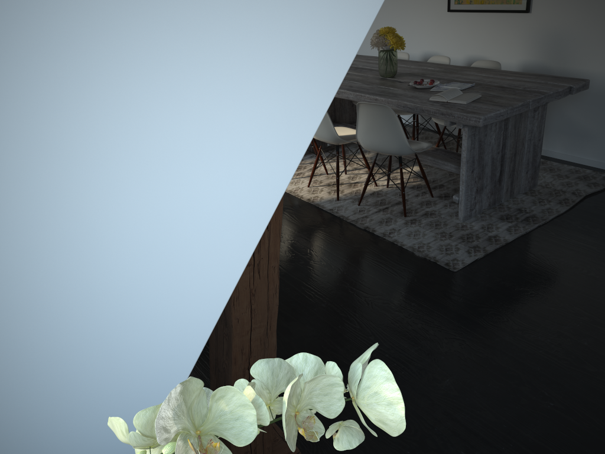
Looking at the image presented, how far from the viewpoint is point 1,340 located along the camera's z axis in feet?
1.76

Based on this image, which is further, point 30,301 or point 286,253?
point 286,253

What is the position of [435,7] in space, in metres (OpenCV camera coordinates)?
(1.23, -2.04, 4.88)

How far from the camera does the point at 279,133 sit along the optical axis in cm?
65

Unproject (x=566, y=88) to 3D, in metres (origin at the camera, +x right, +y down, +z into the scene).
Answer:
(1.68, -0.87, 3.32)

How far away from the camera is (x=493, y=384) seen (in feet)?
7.08

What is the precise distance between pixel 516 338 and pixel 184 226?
7.11 feet

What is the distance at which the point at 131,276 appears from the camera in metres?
0.60

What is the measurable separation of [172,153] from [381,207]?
10.8 feet

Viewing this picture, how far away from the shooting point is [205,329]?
26.9 inches

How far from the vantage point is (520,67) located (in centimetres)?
438

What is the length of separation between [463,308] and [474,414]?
2.29 feet

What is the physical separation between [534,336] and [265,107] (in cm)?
219

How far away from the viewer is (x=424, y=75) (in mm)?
4021

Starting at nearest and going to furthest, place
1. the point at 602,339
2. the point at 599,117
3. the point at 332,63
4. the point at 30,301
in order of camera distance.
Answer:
the point at 30,301 → the point at 332,63 → the point at 602,339 → the point at 599,117

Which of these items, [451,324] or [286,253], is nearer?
[451,324]

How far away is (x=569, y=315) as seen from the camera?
2.51 m

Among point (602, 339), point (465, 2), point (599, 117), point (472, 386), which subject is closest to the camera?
point (472, 386)

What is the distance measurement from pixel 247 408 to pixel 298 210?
3.58m

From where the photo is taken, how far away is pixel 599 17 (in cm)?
376

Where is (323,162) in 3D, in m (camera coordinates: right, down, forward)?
(0.18, -0.55, 4.43)

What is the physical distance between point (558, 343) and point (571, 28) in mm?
2714

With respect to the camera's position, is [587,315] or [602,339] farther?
[587,315]
